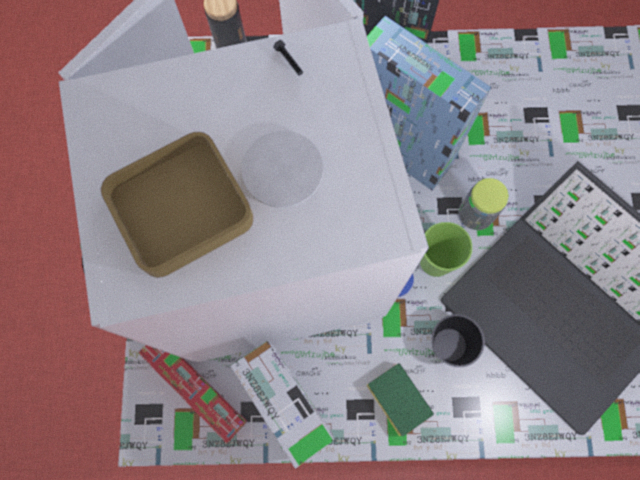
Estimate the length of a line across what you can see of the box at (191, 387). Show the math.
Physical size ≈ 4.7 cm
Endpoints: (182, 398), (202, 377)
Apparent size = √((202 − 182)² + (398 − 377)²) = 29 px
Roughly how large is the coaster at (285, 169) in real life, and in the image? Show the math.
Physical size ≈ 8.6 cm
Endpoints: (242, 169), (322, 169)
Apparent size = 322 − 242 = 80 px
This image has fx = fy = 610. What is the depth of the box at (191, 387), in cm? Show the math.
Depth = focal length × physical size ÷ apparent size = 610 × 4.7 ÷ 29 = 98.9 cm
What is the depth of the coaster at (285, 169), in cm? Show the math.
Depth = focal length × physical size ÷ apparent size = 610 × 8.6 ÷ 80 = 65.6 cm
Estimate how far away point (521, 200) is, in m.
1.149
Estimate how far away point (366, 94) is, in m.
0.680
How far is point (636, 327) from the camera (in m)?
1.072
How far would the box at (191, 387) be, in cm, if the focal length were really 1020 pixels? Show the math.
Depth = focal length × physical size ÷ apparent size = 1020 × 4.7 ÷ 29 = 165.3 cm
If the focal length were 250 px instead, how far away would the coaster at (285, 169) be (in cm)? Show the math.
Depth = focal length × physical size ÷ apparent size = 250 × 8.6 ÷ 80 = 26.9 cm
